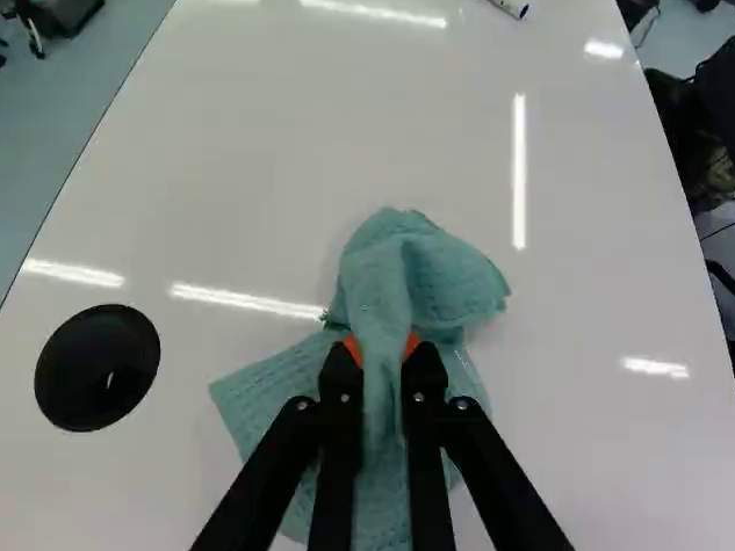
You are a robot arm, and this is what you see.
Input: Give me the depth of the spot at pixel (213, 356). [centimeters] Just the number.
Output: 20.6
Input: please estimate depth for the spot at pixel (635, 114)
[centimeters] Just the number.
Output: 30.8
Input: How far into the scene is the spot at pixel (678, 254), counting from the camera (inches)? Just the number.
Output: 9.6
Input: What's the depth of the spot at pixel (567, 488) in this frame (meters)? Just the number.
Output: 0.176
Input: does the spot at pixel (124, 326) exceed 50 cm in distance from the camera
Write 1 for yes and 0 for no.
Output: 0
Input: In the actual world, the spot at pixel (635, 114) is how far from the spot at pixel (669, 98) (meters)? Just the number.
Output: 0.944
